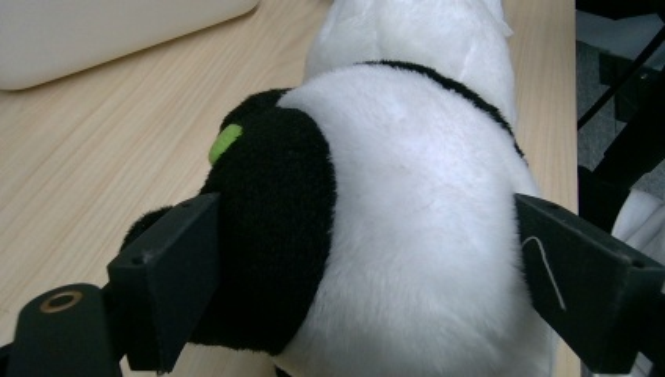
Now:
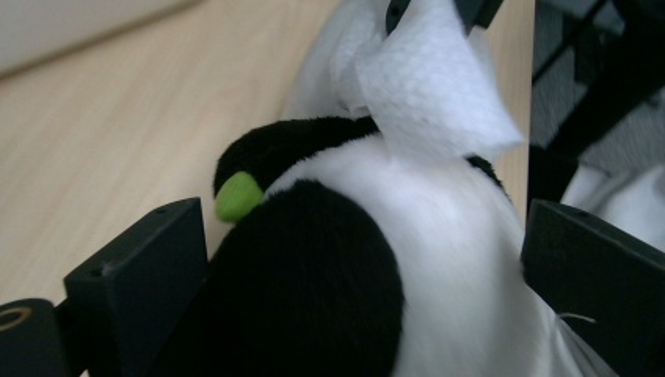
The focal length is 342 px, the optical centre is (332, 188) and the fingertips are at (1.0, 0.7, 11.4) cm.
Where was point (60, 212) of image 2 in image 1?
[101, 200]
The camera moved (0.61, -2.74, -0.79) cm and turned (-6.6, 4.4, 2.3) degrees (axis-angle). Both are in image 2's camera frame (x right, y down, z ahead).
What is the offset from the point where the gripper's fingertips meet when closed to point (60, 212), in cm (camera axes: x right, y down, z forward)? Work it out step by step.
Match in image 1: (101, 200)
Lens distortion: small
With the camera's turn undone = (101, 200) rotated by (6.6, -4.4, -2.3) degrees = (60, 170)
Shift in y = 170 - 212 = -42 px
Pixels from centre = 170 - 188 = -18 px
Depth = (focal length * move down - pixels from centre * move ahead) / shift = (342 * (-2.74) - (-18) * (-0.79)) / (-42) = (-937.08 - 14.22) / (-42) = -951.3 / (-42) = 22.6 cm
Right of the camera: about -18.2 cm
Down from the camera: about 1.6 cm
Offset = (right, down, depth) - fingertips = (-18.2, 1.6, 22.6) - (1.0, 0.7, 11.4) = (-19.2, 0.9, 11.2) cm
Between the fingers? no
